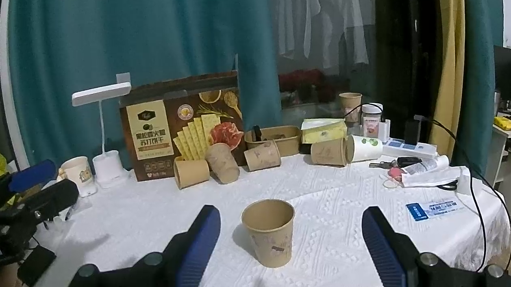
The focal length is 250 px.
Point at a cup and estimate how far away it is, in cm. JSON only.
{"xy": [268, 232], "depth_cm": 30.2}
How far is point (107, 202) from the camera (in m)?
0.496
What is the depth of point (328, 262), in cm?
34.1
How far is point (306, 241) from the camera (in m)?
0.391
